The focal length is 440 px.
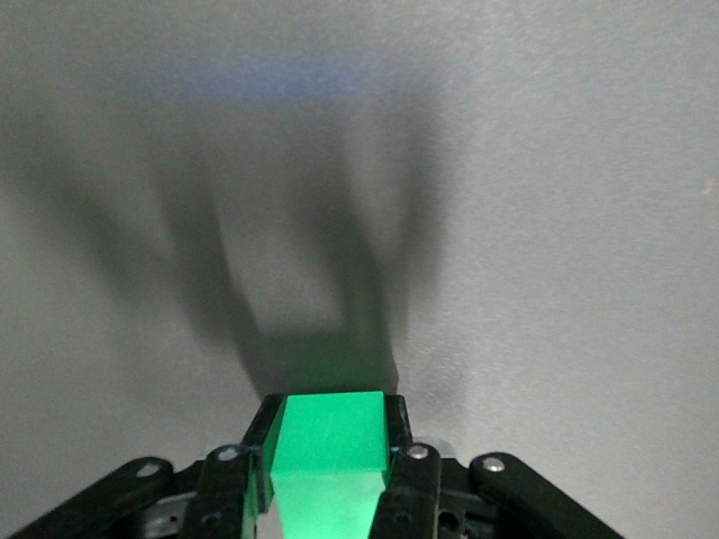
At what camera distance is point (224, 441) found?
0.167 m

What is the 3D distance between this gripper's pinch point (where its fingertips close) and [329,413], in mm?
28

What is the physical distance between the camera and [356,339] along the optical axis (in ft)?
0.490

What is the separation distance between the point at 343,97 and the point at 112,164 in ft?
0.227

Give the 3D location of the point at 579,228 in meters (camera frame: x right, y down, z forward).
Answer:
(0.067, -0.014, 0.134)

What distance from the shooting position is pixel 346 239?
0.135 m

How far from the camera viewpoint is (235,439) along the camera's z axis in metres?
0.167

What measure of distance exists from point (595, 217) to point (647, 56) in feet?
0.146

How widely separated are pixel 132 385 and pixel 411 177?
12.2 centimetres

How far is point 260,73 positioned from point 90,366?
0.381ft

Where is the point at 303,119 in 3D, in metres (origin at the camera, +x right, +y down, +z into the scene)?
(-0.016, -0.043, 0.120)

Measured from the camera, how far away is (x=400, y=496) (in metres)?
0.092

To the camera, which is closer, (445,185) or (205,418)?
(445,185)

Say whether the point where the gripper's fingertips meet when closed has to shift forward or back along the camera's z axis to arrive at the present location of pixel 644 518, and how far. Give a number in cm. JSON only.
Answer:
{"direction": "forward", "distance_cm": 2.2}

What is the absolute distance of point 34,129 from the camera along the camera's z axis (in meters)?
0.120

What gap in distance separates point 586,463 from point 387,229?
0.129m

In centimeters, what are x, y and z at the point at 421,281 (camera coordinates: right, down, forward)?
(1.9, 0.2, 14.1)

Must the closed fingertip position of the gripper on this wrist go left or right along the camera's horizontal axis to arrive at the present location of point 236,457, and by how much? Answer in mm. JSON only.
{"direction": "left", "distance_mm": 24}

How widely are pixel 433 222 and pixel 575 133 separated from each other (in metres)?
0.047

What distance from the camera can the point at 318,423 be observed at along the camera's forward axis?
13.8 cm

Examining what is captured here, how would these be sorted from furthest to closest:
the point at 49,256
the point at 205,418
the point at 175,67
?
the point at 205,418, the point at 49,256, the point at 175,67

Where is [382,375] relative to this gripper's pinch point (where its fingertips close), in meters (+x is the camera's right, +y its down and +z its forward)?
(0.017, -0.026, -0.009)

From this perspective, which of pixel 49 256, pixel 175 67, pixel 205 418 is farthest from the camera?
pixel 205 418

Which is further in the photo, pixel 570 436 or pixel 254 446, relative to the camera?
pixel 570 436

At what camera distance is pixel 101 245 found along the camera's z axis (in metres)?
0.134

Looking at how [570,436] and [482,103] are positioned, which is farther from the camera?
[570,436]

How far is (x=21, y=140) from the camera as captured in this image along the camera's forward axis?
121 mm
